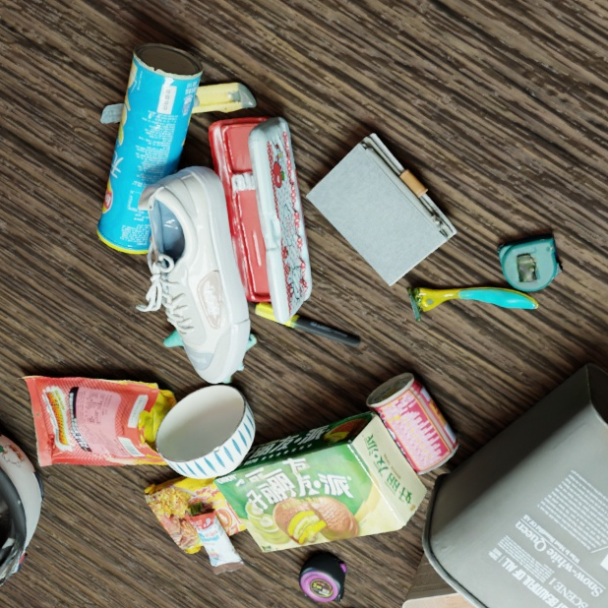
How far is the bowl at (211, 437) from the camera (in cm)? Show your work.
Edges: (156, 432), (255, 432)
Real span across the view ≈ 11.5 cm
Span in pixels = 255 - 156 = 99 px
Focal length ≈ 900 px
Distance from the camera = focal length × real span / span in pixels = 900 × 11.5 / 99 = 104.5 cm
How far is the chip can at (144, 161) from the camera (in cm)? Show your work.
Edges: (166, 44), (112, 248)
Real span across the view ≈ 21.9 cm
Span in pixels = √((166 - 112)² + (248 - 44)²) = 211 px
Distance from the camera = focal length × real span / span in pixels = 900 × 21.9 / 211 = 93.4 cm
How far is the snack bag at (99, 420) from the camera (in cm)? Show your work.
Edges: (31, 403), (175, 403)
Real span across the view ≈ 18.0 cm
Span in pixels = 175 - 31 = 144 px
Distance from the camera = focal length × real span / span in pixels = 900 × 18.0 / 144 = 112.5 cm
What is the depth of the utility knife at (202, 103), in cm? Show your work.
Edges: (103, 110), (253, 95)
Real span across the view ≈ 15.9 cm
Span in pixels = √((253 - 103)² + (110 - 95)²) = 151 px
Distance from the camera = focal length × real span / span in pixels = 900 × 15.9 / 151 = 94.8 cm
